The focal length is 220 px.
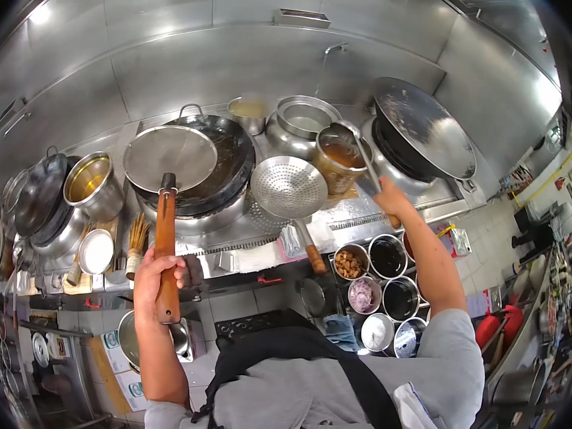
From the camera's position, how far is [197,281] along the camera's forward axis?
1.923ft

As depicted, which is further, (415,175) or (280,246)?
(415,175)

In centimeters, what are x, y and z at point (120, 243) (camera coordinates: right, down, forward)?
(-64.9, 11.1, 67.7)

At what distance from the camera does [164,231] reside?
0.406 m

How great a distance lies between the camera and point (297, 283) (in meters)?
1.446

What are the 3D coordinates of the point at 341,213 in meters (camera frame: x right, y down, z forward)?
(0.234, -0.006, 0.909)

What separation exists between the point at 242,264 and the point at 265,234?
0.547ft

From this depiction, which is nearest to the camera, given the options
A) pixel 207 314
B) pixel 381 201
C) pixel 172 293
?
pixel 172 293

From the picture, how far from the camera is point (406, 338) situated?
570 millimetres

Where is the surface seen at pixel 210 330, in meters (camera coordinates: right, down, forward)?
(-0.483, 0.743, 1.215)

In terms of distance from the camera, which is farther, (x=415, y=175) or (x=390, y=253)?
(x=415, y=175)

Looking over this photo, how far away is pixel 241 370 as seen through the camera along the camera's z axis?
0.925 feet

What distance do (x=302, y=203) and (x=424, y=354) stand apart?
66.0 cm

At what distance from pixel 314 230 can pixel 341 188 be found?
0.875 feet

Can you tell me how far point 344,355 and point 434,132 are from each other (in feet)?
4.402

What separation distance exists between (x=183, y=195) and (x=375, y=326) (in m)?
0.760

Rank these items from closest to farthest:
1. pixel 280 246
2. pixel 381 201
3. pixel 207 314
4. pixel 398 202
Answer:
pixel 398 202, pixel 381 201, pixel 280 246, pixel 207 314

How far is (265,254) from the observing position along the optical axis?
702 millimetres

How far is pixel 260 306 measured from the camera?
54.32 inches

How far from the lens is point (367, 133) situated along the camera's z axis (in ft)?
3.551

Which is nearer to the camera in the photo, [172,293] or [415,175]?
[172,293]

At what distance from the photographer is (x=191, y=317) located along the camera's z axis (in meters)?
1.234

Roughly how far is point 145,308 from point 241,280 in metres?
0.930
